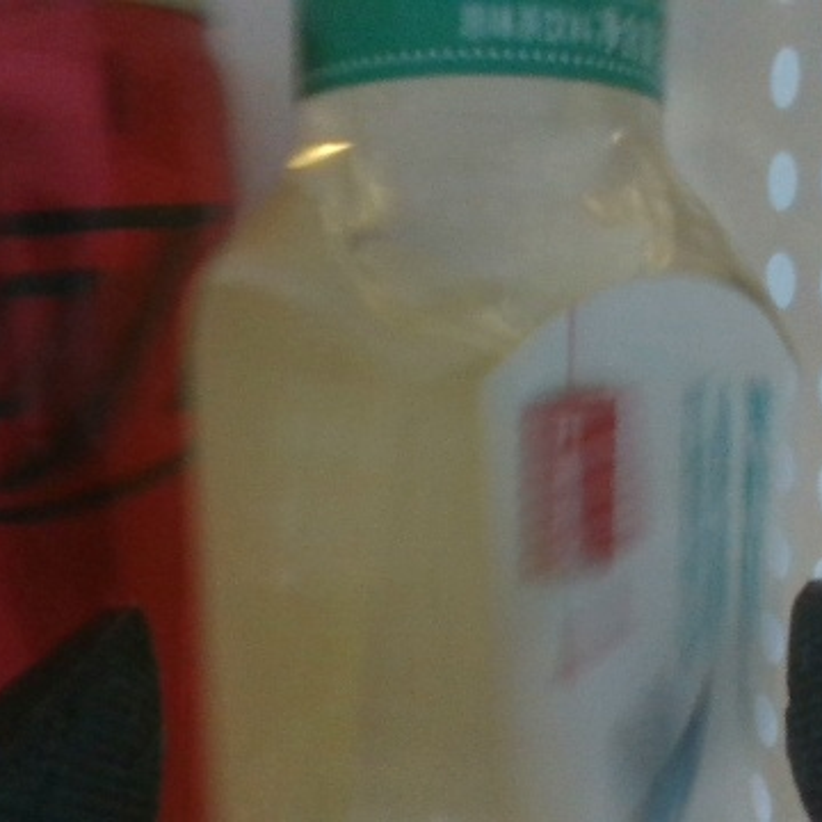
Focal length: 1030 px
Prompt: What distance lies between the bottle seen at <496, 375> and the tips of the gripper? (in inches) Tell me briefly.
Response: About 3.2 inches from the bottle seen at <496, 375>.

